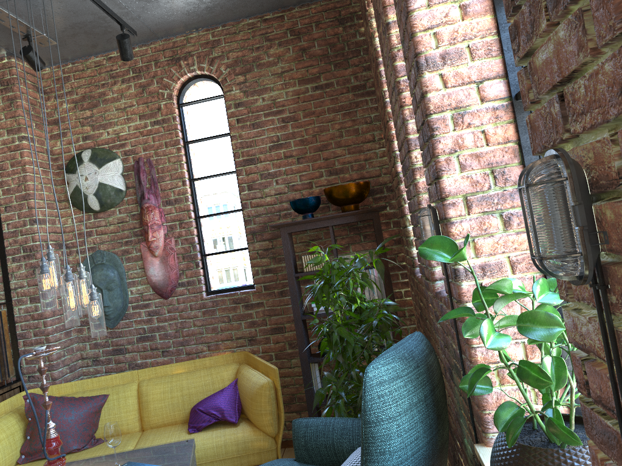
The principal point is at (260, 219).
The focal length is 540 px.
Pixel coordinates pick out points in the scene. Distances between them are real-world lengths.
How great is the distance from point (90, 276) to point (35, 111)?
6.98 feet

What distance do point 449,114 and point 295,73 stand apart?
2.59 metres

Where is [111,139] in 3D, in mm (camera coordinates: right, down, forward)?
(-1219, -655, 4381)

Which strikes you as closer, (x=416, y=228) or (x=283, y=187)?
(x=416, y=228)

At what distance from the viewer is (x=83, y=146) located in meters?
4.43

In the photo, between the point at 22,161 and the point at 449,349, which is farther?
the point at 22,161

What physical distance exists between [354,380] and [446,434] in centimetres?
68

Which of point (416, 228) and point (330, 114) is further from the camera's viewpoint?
point (330, 114)

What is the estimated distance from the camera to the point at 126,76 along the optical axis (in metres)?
4.38

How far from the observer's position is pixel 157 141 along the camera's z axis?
4.31 m

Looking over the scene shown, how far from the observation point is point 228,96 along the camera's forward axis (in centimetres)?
420

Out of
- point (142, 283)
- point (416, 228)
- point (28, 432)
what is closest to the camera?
point (416, 228)

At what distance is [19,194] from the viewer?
414 centimetres

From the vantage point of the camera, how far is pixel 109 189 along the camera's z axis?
4.25m

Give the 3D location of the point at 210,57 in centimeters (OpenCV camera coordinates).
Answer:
(-40, -128, 423)

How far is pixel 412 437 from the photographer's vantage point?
173cm

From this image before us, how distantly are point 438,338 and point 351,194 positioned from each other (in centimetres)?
140

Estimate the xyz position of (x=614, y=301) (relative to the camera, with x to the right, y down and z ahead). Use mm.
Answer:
(374, 87, 565)

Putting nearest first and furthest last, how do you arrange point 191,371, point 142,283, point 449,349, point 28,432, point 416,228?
point 449,349
point 416,228
point 28,432
point 191,371
point 142,283

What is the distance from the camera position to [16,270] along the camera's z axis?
411 cm

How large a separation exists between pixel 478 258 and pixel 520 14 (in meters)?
1.06

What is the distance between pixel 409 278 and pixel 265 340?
1.19m

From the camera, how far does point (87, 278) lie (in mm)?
2807
